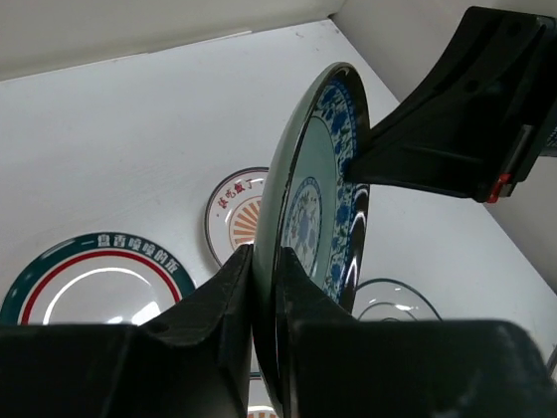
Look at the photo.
Query: Is the surface at column 111, row 121 nearer to the camera than the surface at column 432, row 254, or the other way round? Reply in plain English.
Result: Of the surface at column 432, row 254 and the surface at column 111, row 121, the one in front from the camera's view is the surface at column 111, row 121.
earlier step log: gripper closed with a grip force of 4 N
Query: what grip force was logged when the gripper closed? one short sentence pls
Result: The logged grip force was 4 N.
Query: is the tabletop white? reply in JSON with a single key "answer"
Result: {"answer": "yes"}
Query: Depth estimate for the surface at column 394, row 27, please. Reply in plain English.
Result: The camera depth at the surface at column 394, row 27 is 735 millimetres.
Query: Report the depth value at the plate at column 311, row 206. Reply in plain English.
Result: In camera coordinates, the plate at column 311, row 206 has a depth of 192 millimetres.
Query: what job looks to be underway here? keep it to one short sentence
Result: Two black grippers seem to be handling or passing a patterned dish between them.
Query: I'm wondering how far the surface at column 92, row 63 is from the plate at column 311, row 206. Reply in plain English.
Result: The distance from the plate at column 311, row 206 to the surface at column 92, row 63 is 449 millimetres.
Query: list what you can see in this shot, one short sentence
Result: Several round dishes on a white surface, black gripper fingers at the bottom, and another black gripper at the upper right.
